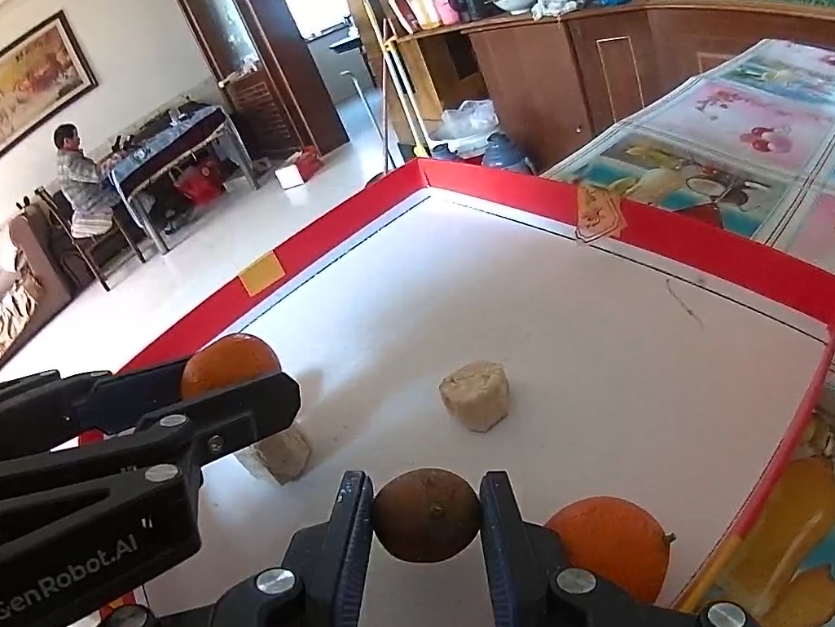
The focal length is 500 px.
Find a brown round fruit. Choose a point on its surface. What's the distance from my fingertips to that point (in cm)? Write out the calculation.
Where the fingertips would meet: at (429, 494), depth ≈ 12.9 cm
Brown round fruit: at (424, 512), depth ≈ 10.9 cm
Forward = object depth - fingertip depth = 10.9 - 12.9 = -2.0 cm
Right of the fingertips ≈ -0.2 cm
Down from the fingertips ≈ -0.1 cm
Straight-line distance = √(forward² + right² + down²) = √((-2.0)² + (-0.2)² + (-0.1)²) = 2.0 cm
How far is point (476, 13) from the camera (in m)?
1.341
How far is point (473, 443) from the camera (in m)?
0.167
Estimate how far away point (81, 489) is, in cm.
7.6
